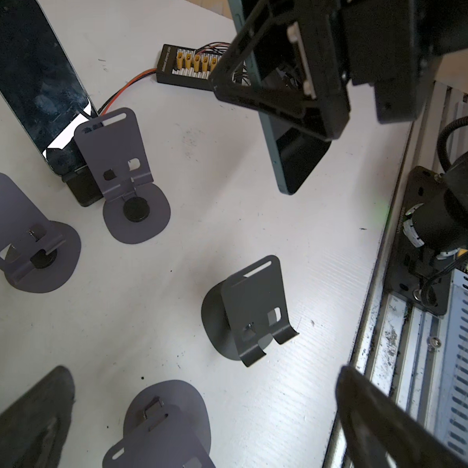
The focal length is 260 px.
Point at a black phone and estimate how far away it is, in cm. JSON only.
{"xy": [5, 28], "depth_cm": 23.7}
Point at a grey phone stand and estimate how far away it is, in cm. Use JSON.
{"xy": [31, 246], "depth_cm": 26.0}
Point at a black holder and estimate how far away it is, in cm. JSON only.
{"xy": [165, 425], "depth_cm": 18.1}
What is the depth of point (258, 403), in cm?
26.8
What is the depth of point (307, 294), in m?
0.314
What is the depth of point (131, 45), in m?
0.462
